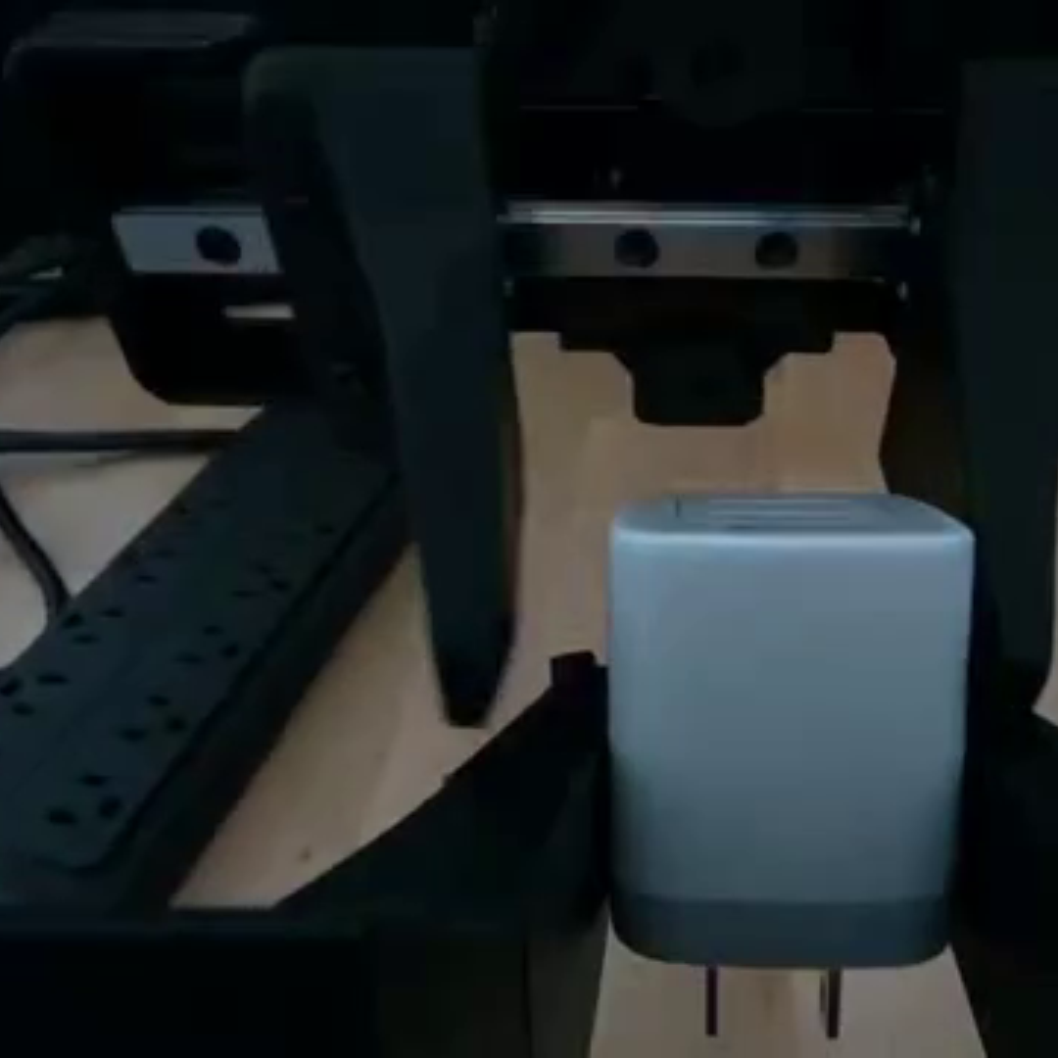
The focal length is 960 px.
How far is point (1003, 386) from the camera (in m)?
0.118
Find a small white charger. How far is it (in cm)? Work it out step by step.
Pixel: (786, 721)
Edges: (609, 731), (965, 731)
Size in pixels = 965 - 609 = 356 px
Actual size ~ 3.1 cm
Depth = focal length * actual size / size in pixels = 960 * 3.1 / 356 = 8.4 cm
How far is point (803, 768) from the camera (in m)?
0.083
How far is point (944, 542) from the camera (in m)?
0.081
